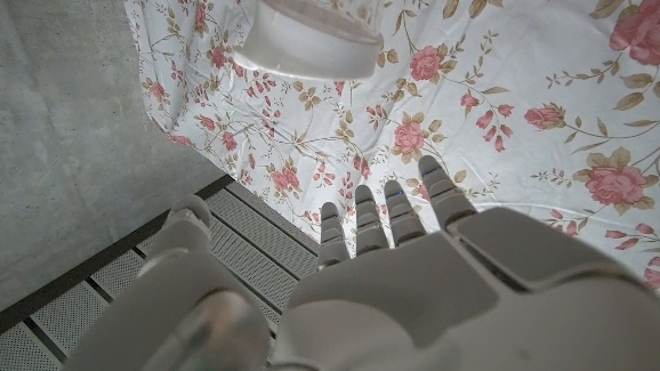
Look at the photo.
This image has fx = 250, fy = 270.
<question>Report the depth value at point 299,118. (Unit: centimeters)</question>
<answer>~60.0 centimeters</answer>
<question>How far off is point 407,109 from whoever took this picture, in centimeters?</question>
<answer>~46.0 centimeters</answer>
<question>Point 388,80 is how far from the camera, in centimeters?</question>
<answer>~46.4 centimeters</answer>
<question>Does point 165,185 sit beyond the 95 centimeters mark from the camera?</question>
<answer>Yes</answer>
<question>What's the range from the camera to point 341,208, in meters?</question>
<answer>~0.649 meters</answer>
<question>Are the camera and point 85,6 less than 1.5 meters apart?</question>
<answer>Yes</answer>
